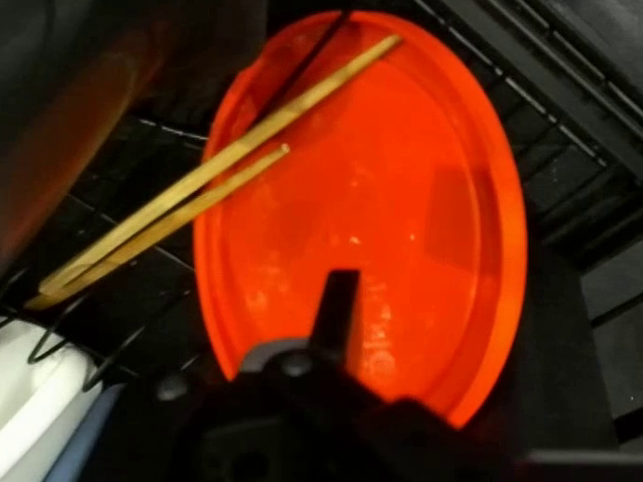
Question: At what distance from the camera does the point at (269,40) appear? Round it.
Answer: ~0.24 meters

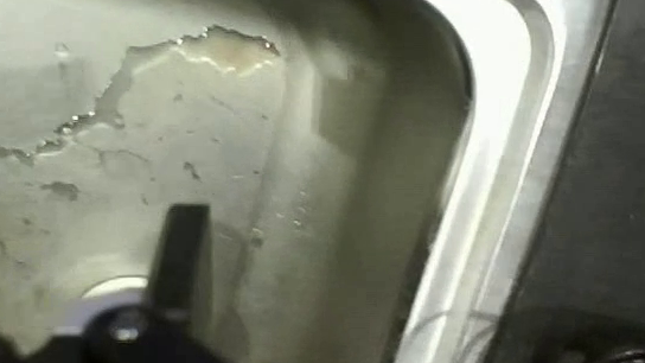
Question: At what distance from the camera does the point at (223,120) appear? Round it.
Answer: ~0.46 meters

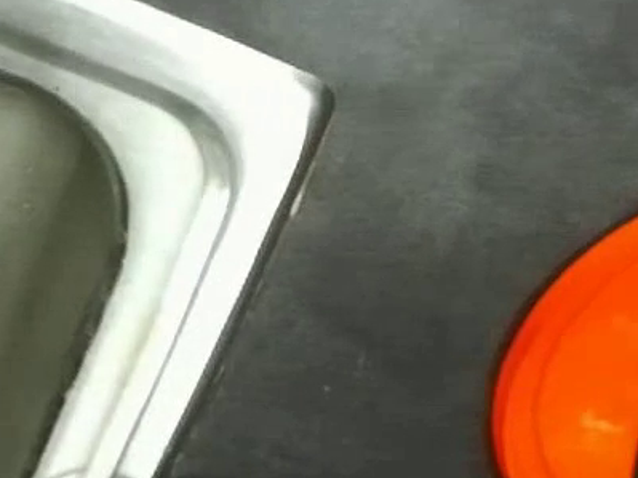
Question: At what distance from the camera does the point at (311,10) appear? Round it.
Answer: ~0.34 meters

